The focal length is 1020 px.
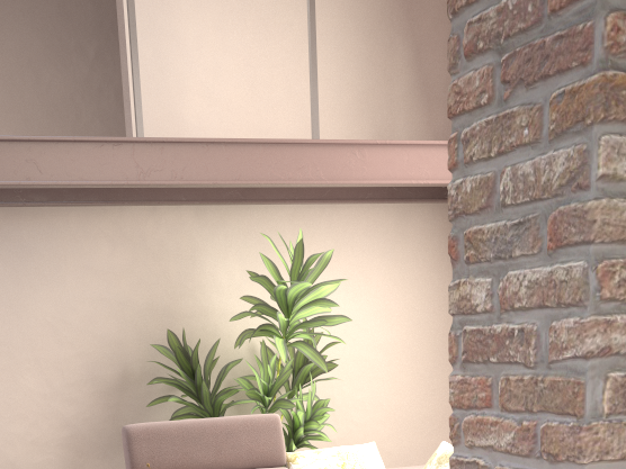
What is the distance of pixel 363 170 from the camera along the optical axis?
5487 mm

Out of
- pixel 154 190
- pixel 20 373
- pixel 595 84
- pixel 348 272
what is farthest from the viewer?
pixel 348 272

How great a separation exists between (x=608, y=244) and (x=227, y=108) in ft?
15.5

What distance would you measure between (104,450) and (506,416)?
421 cm

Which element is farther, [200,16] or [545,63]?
[200,16]

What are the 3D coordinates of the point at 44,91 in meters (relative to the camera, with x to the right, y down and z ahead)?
(-1.81, -0.92, 7.46)

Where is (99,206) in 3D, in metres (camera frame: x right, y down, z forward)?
(-1.12, -0.15, 5.68)

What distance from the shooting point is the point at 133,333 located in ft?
18.6

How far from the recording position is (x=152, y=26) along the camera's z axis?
19.7ft

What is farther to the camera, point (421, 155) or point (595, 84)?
point (421, 155)

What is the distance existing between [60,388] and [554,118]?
14.3ft

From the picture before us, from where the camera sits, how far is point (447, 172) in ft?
18.6

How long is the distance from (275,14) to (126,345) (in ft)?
6.50

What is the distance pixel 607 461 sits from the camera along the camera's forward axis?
149 cm

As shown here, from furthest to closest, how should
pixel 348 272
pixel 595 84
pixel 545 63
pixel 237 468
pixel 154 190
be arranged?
pixel 348 272, pixel 154 190, pixel 237 468, pixel 545 63, pixel 595 84

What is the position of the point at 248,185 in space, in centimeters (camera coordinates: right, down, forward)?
(-31, -22, 524)

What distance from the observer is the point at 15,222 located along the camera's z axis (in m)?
5.51

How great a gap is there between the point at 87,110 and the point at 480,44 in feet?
19.9

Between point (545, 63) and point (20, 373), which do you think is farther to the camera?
point (20, 373)

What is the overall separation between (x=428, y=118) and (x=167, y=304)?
194 centimetres

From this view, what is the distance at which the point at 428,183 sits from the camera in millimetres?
5586

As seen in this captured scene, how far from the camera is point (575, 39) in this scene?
156cm

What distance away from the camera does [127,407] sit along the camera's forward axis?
5611 millimetres
